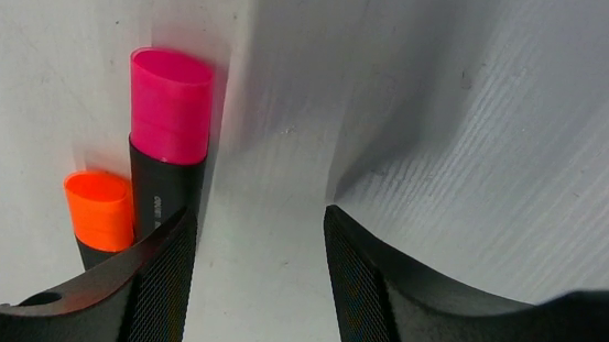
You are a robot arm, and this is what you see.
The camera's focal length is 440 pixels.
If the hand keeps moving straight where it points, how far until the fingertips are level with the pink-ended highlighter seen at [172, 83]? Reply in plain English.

Counting only the direction the gripper points, the pink-ended highlighter seen at [172, 83] is ahead of the jaw tips by 1.1 centimeters.

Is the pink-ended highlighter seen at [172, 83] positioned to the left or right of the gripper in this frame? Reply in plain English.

Relative to the end effector, the pink-ended highlighter seen at [172, 83] falls on the left.

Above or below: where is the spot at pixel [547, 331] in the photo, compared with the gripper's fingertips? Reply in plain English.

In the photo, the spot at pixel [547, 331] is below the gripper's fingertips.

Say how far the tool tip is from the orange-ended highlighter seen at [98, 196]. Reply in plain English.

Distance from the fingertips to the orange-ended highlighter seen at [98, 196]: 6.7 centimeters.

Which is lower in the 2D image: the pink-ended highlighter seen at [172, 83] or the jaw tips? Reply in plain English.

In the 2D image, the jaw tips appear lower than the pink-ended highlighter seen at [172, 83].

